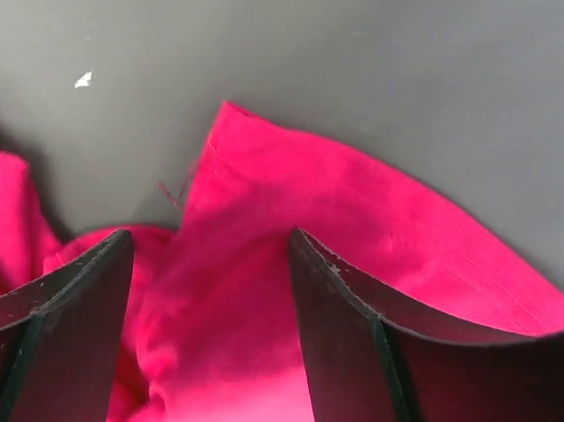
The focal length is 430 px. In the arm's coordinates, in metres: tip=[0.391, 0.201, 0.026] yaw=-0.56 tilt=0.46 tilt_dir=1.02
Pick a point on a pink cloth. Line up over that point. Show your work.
Pink cloth: at (210, 366)
Where the gripper would land: (209, 237)
Error right in the picture ≈ 0.000 m
Error up in the picture ≈ -0.033 m
Picture right, in the arm's axes = (cos(yaw), sin(yaw)) = (cos(-0.56), sin(-0.56)) = (0.847, -0.531)
Picture up, in the arm's axes = (-sin(yaw), cos(yaw)) = (0.531, 0.847)
Move = error right × picture right + error up × picture up = 0.000 × (0.847, -0.531) + (-0.033) × (0.531, 0.847) = (-0.018, -0.028) m
Goal = tip + move = (0.391, 0.201) + (-0.018, -0.028) = (0.373, 0.173) m
Distance to move = √((-0.018)² + (-0.028)²) = 0.033 m
Lined up before the move (within 0.02 m)? 0.033 ≥ 0.02, so no
